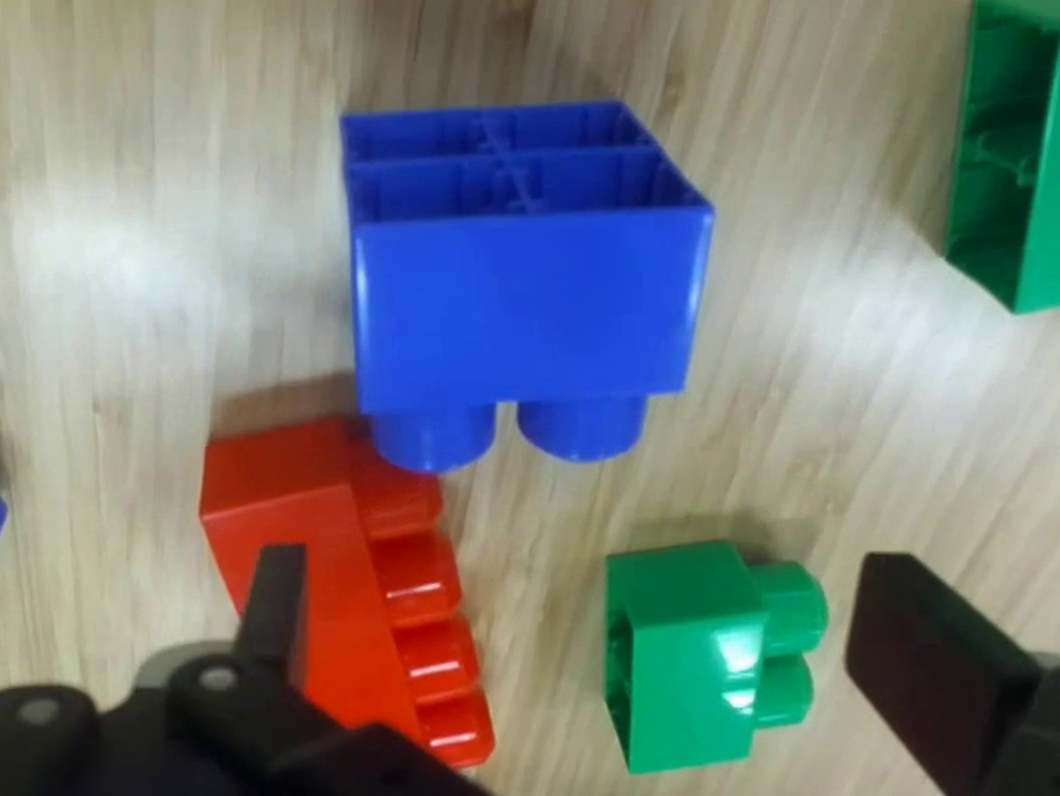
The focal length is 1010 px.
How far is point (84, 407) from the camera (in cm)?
26.0
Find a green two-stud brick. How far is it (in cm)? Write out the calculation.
Location: (684, 665)
Edges: (605, 667), (821, 641)
Size in the image = √((821 − 605)² + (667 − 641)²) = 218 px
True size ≈ 6.4 cm
Depth = focal length × true size / size in the image = 1010 × 6.4 / 218 = 29.7 cm
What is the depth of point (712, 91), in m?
0.221
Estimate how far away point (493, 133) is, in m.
0.194
